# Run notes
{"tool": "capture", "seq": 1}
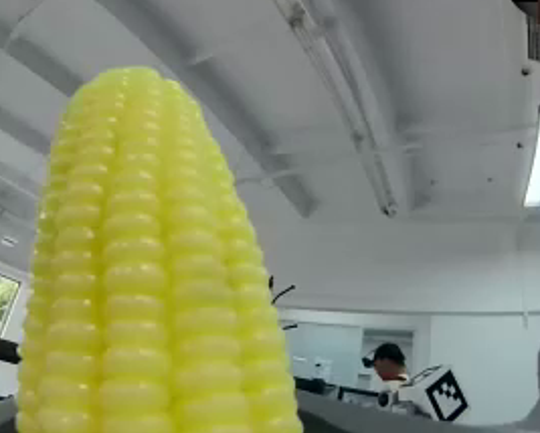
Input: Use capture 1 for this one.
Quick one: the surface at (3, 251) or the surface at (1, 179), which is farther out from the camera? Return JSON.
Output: {"estimate": "surface at (3, 251)"}
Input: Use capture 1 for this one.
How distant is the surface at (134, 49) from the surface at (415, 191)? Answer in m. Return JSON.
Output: {"estimate_m": 3.53}
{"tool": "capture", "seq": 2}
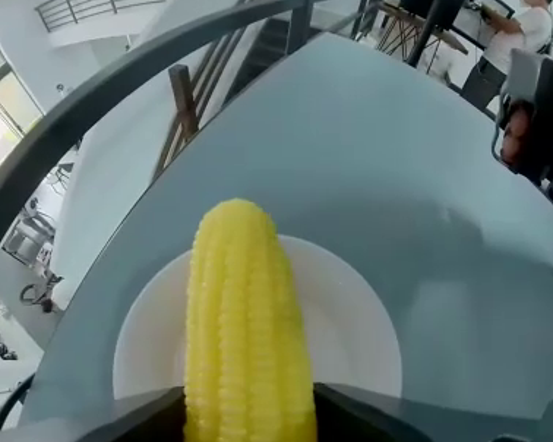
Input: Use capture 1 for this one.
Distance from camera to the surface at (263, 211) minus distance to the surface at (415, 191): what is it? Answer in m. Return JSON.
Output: {"estimate_m": 1.05}
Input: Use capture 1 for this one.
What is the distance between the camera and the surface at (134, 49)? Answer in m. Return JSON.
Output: {"estimate_m": 2.57}
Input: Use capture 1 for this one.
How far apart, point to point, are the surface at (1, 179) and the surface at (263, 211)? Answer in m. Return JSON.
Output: {"estimate_m": 4.77}
